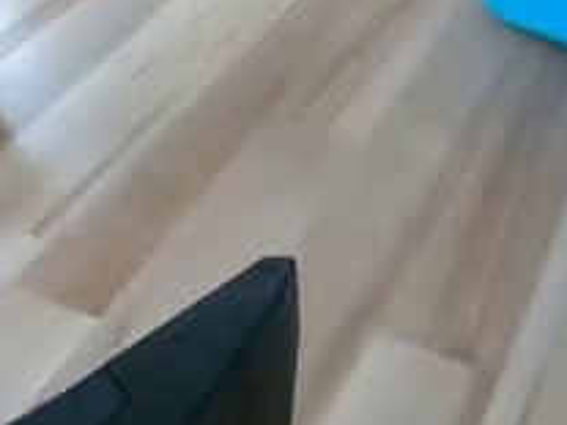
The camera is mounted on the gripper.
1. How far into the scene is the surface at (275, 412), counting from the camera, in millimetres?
93
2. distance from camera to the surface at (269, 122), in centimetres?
38.0
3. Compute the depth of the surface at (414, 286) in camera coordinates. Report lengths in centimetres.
31.0
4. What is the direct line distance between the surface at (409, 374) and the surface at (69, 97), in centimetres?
20.8
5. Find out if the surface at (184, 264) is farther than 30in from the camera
no
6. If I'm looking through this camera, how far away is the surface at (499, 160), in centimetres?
35.0
